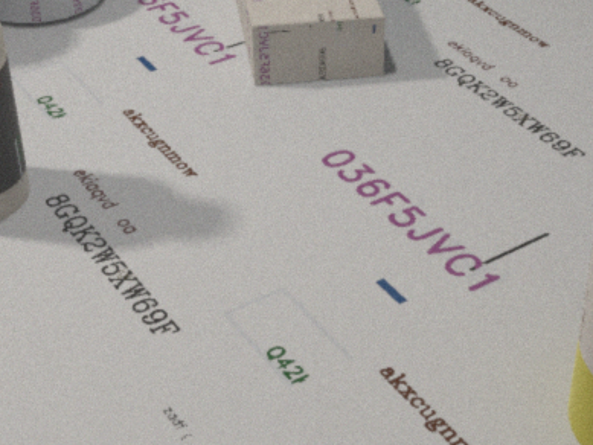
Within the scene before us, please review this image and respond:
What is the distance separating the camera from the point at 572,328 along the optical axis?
1.813 ft

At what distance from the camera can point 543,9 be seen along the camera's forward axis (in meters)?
0.79

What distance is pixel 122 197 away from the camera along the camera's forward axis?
0.64m

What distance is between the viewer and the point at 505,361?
0.54 m

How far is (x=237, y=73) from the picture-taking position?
0.73m

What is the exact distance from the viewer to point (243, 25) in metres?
0.76

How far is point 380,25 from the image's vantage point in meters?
0.70

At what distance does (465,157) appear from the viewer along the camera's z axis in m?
0.66
